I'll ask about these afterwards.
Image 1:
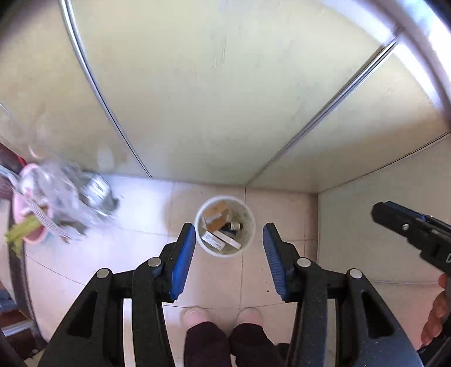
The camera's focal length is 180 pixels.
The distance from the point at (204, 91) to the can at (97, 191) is 51.8 centimeters.
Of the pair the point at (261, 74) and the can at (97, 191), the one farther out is the can at (97, 191).
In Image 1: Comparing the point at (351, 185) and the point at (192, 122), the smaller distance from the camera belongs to the point at (192, 122).
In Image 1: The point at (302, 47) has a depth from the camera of 13.9 centimeters.
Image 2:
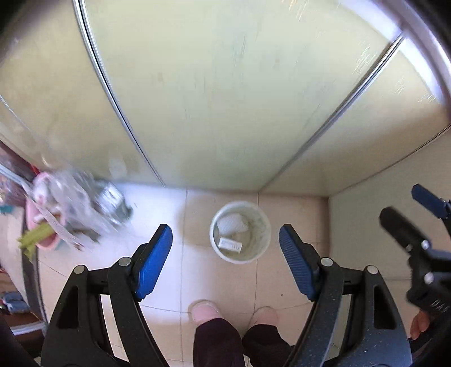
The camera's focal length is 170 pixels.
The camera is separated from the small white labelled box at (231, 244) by 48.2 centimeters.
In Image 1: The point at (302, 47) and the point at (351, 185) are 53.4 centimeters apart.
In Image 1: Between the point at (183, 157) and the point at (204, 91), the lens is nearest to the point at (204, 91).
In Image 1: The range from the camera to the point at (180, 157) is 45.4 centimeters.
